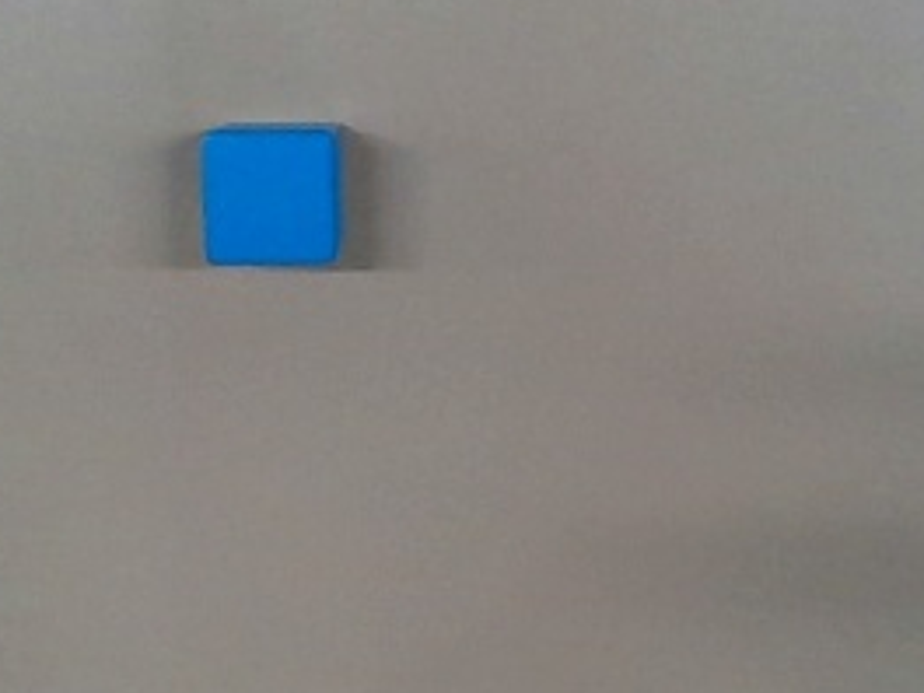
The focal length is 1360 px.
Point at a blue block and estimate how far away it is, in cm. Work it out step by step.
Location: (267, 176)
Edges: (204, 196), (341, 196)
Size in the image = 341 − 204 = 137 px
Real size ≈ 5.1 cm
Depth = focal length × real size ÷ size in the image = 1360 × 5.1 ÷ 137 = 50.6 cm
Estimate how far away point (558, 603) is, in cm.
59.7
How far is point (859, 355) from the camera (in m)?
0.565
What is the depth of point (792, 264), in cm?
55.6
